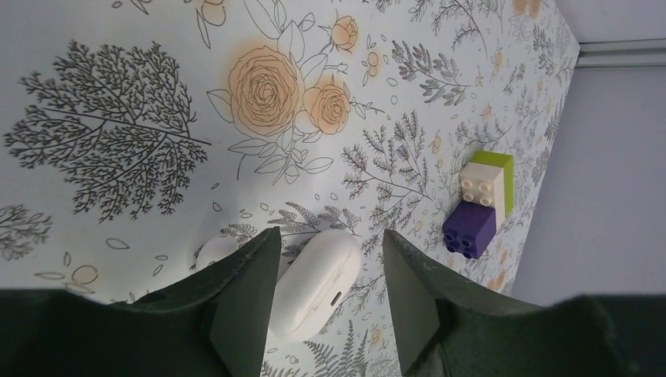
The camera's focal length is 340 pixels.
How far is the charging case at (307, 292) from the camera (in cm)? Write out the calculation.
True size ≈ 6.6 cm
Edges: (276, 335), (352, 235)
Size in the image = √((352 − 276)² + (335 − 235)²) = 126 px
Distance = focal length × true size ÷ size in the image = 340 × 6.6 ÷ 126 = 17.8 cm
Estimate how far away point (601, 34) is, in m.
0.440
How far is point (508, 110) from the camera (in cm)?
35.4
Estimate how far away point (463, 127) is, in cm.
29.3
